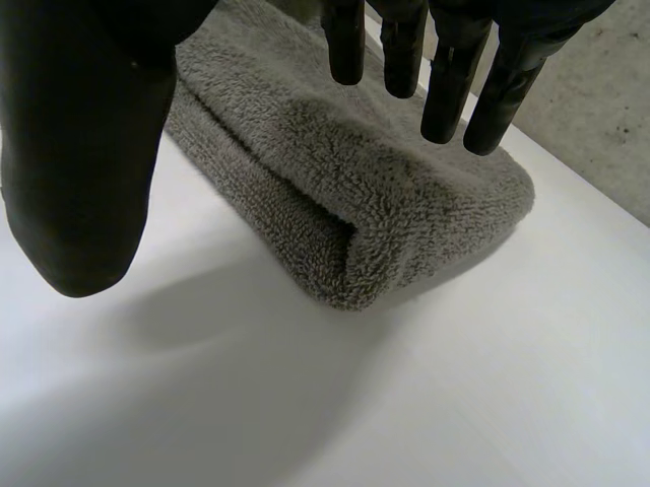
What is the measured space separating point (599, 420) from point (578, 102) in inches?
20.13

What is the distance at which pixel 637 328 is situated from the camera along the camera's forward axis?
0.955ft

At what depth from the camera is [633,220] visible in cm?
52.6

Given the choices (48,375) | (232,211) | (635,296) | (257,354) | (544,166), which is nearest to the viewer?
(48,375)

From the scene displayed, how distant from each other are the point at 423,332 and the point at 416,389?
0.032m

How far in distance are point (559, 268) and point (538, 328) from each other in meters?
0.098

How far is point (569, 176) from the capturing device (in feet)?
1.790

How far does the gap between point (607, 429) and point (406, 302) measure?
11.8 cm

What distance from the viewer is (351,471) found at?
129 mm

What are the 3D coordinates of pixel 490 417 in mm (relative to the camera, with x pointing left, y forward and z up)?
(-72, 170, -76)

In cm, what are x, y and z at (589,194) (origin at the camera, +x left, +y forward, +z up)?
(-35.4, 52.4, 6.1)

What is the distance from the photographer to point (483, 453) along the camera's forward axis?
15.6 centimetres

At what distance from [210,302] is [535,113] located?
2.022 ft

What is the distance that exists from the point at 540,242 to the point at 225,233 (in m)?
0.268

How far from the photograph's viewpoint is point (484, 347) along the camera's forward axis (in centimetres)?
19.9

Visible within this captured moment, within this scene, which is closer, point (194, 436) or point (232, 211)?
point (194, 436)

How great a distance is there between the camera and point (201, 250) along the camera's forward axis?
166 millimetres

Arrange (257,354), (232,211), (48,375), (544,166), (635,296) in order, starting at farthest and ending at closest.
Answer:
(544,166), (635,296), (232,211), (257,354), (48,375)

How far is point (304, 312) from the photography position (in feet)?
0.545

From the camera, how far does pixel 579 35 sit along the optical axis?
1.777 feet

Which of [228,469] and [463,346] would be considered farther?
[463,346]

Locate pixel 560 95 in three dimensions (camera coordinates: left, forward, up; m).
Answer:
(-0.345, 0.573, 0.209)
